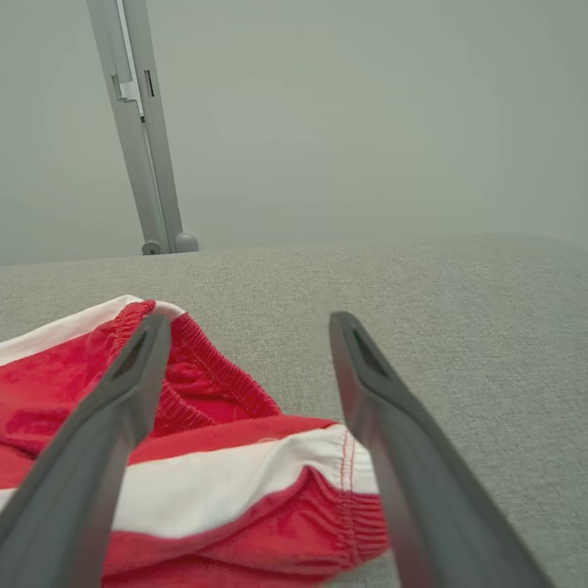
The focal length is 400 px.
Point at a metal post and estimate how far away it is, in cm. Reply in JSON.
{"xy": [134, 124], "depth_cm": 60.6}
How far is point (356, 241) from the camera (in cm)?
40.1
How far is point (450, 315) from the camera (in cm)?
28.6
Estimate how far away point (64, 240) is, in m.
0.706
